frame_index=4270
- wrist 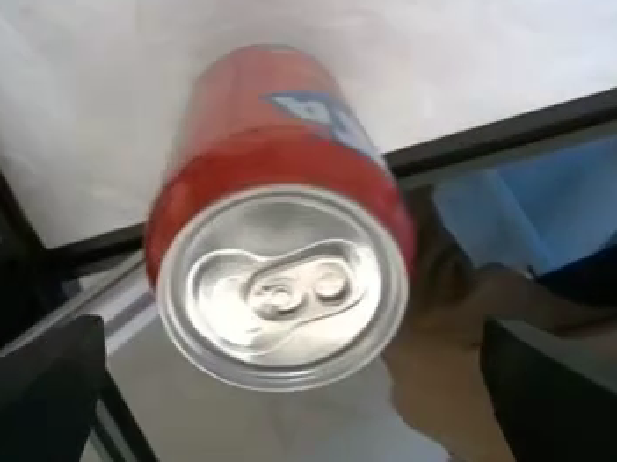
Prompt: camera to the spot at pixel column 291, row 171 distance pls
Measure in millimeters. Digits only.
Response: 134

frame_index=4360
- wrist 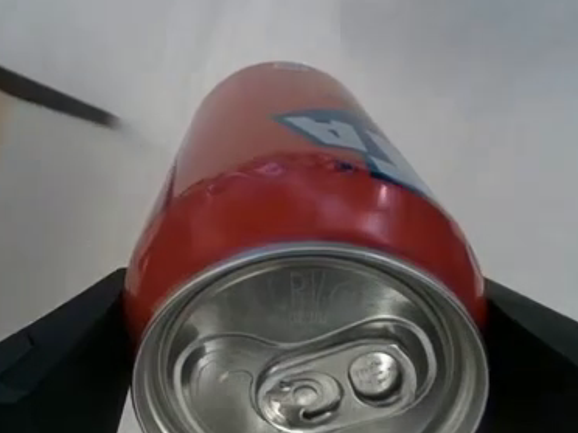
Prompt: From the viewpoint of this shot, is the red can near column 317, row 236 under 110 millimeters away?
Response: Yes

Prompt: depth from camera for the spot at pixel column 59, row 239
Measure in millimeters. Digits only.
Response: 381

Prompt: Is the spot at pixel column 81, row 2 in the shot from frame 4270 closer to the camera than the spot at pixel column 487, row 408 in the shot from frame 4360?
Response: No

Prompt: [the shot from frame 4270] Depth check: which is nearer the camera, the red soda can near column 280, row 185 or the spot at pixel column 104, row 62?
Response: red soda can near column 280, row 185

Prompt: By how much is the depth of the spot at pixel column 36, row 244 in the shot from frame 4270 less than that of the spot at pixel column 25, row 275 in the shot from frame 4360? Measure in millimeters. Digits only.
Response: 115

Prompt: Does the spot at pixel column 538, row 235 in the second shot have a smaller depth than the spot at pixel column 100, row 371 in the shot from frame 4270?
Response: No

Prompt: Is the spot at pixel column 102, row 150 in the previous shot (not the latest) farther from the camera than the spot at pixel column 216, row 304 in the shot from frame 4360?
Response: Yes

